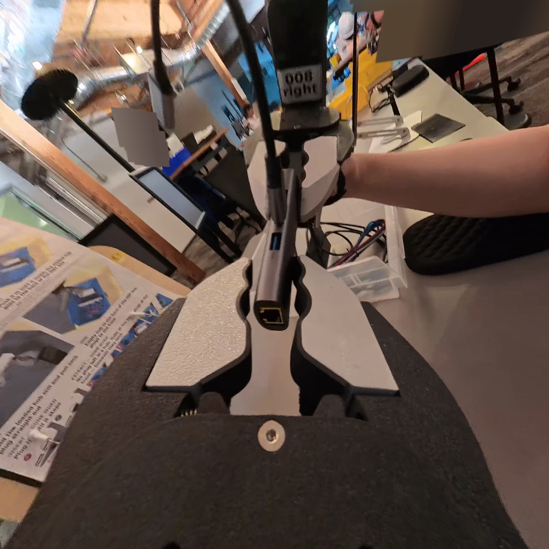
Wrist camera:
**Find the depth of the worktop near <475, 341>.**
approx. 25.5 centimeters

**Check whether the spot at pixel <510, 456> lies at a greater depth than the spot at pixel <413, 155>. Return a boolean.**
false

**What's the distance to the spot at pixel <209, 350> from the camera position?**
approx. 7.2 centimeters

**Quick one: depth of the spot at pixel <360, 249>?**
approx. 42.8 centimeters

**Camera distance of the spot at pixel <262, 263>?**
approx. 11.4 centimeters

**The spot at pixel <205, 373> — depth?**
approx. 6.5 centimeters

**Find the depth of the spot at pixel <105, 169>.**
approx. 455.4 centimeters

